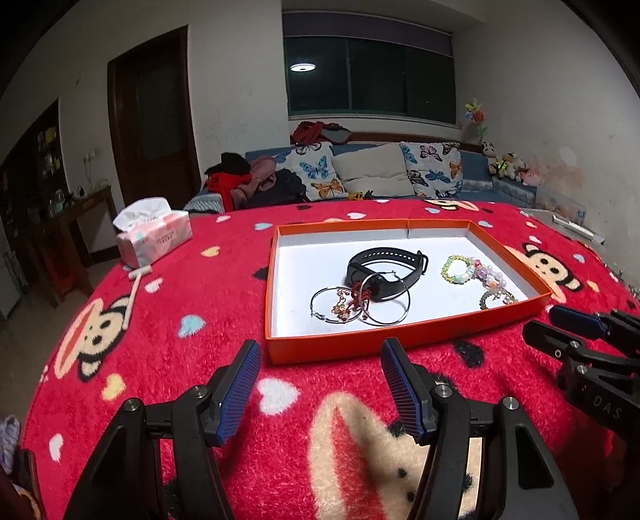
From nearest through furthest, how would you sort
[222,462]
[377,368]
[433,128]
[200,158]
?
[222,462] < [377,368] < [200,158] < [433,128]

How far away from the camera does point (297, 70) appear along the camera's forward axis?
192.0 cm

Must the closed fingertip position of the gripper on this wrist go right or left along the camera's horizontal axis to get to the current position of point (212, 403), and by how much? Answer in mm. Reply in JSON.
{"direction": "left", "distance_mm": 37}

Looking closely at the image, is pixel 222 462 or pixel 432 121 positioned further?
pixel 432 121

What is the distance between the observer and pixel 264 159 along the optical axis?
4.921ft

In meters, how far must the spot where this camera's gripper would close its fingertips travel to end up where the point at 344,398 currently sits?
0.055

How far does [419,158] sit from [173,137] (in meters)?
2.199

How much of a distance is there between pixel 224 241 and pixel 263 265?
4.63 inches

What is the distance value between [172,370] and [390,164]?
193.8 centimetres

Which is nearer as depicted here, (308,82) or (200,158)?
(200,158)

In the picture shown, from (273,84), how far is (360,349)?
2125mm

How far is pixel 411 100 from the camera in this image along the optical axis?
7.241 feet

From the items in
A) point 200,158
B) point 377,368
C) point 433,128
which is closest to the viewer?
point 377,368

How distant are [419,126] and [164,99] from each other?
2733mm

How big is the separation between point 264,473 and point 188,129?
2236 millimetres

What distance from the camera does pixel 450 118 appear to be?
2346 mm

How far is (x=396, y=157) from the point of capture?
170.7 cm

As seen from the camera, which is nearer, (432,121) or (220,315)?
(220,315)

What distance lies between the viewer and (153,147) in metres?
1.712

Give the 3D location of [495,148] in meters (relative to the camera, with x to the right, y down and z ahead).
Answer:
(1.862, -1.383, 1.854)

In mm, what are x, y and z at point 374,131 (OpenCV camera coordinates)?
(572, -1571, 2259)

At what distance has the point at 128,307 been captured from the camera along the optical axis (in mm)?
234

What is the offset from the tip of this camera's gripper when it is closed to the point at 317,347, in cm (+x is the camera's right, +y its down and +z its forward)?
(-0.2, 1.4, 3.7)

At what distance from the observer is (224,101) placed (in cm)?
149.7

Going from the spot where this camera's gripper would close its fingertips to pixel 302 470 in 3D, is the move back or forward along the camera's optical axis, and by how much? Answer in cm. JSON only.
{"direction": "back", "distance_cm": 1.9}

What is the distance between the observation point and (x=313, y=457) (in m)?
0.119

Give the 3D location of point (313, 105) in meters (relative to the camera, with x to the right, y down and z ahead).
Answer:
(-0.080, -1.873, 2.180)
